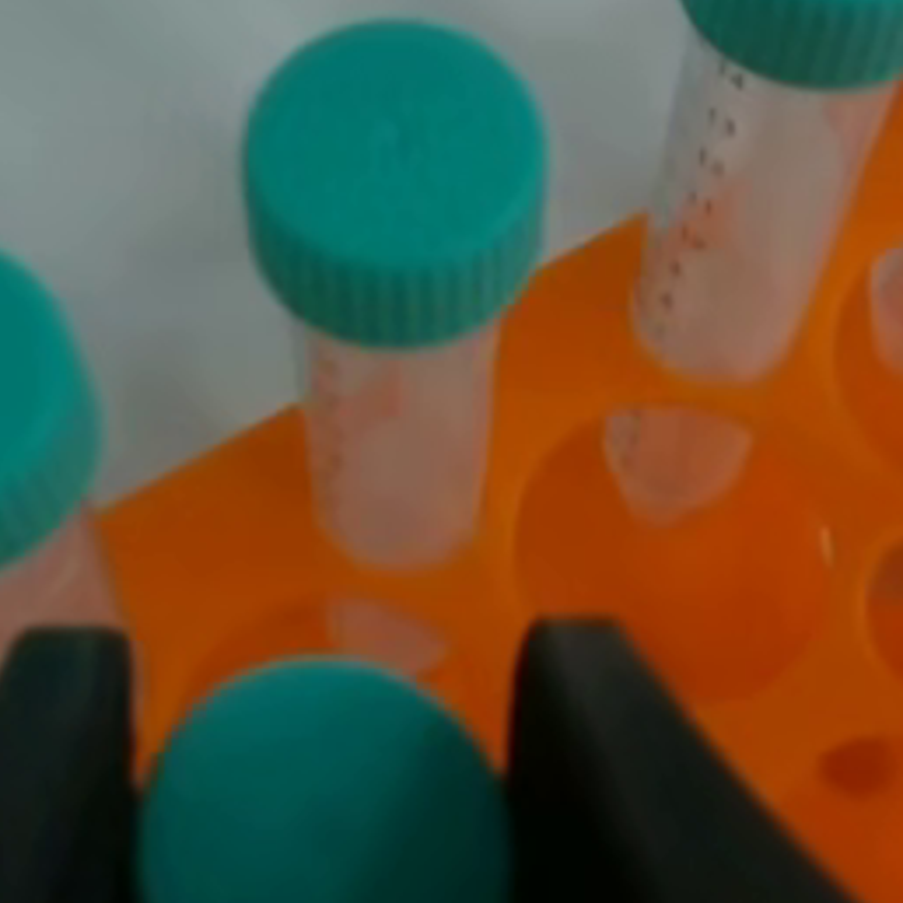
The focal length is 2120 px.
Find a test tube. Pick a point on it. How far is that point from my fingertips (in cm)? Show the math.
Where the fingertips would meet: at (327, 779), depth ≈ 12.4 cm
Test tube: at (323, 862), depth ≈ 10.6 cm
Ahead = object depth - fingertip depth = 10.6 - 12.4 = -1.8 cm
Right of the fingertips ≈ -0.1 cm
Down from the fingertips ≈ 0.0 cm
Distance = √(ahead² + right² + down²) = √((-1.8)² + (-0.1)² + 0.0²) = 1.8 cm
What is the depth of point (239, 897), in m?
0.105
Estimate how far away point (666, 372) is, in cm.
20.6
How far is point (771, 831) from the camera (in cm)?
9.8
